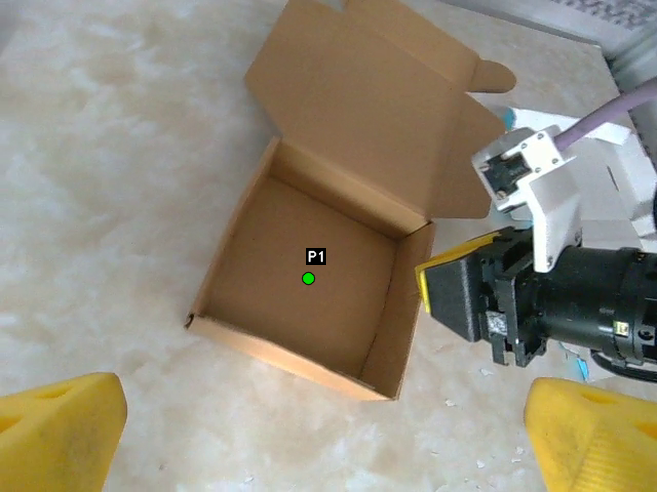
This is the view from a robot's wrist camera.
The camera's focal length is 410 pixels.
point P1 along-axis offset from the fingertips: 8.8 inches
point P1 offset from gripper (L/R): 0.5 inches to the left
